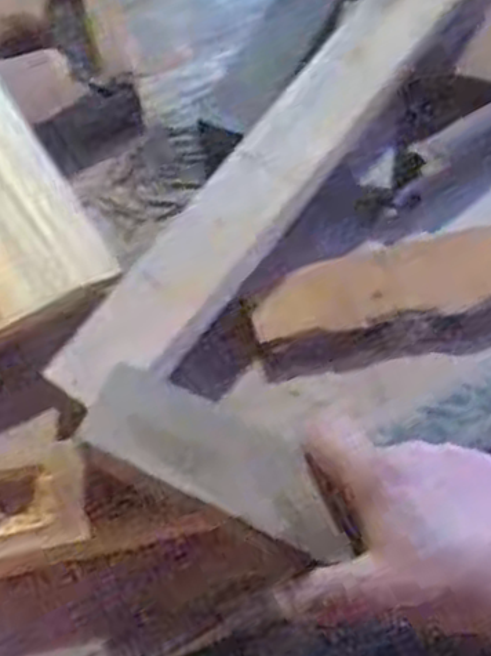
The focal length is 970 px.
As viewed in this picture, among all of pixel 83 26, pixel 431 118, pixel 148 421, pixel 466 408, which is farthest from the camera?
pixel 83 26

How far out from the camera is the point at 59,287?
0.519m

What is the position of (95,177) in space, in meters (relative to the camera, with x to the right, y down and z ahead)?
(-0.090, -0.091, 0.601)

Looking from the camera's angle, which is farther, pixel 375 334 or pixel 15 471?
pixel 375 334

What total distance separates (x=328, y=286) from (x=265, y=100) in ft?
0.429

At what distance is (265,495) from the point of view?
0.429 m

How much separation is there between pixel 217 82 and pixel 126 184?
3.59 inches

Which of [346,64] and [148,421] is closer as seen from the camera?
[148,421]

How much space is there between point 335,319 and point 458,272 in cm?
7.5

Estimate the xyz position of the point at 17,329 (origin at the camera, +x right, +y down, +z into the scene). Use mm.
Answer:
(-118, 1, 514)

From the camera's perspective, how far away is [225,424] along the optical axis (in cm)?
47.0

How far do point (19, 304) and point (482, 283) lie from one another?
0.812 feet

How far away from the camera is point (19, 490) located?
468 mm

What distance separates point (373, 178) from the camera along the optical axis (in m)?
0.559

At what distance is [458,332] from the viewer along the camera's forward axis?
1.686ft

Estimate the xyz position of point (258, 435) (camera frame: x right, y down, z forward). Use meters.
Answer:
(0.006, 0.051, 0.460)

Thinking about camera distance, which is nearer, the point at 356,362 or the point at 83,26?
the point at 356,362

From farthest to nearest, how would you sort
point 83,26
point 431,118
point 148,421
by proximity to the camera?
point 83,26, point 431,118, point 148,421

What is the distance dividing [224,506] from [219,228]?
0.547 feet

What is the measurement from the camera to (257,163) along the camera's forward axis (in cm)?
54.8

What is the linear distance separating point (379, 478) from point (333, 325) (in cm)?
13.5

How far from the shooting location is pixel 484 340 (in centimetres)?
51.4

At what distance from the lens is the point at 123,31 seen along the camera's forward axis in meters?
0.622
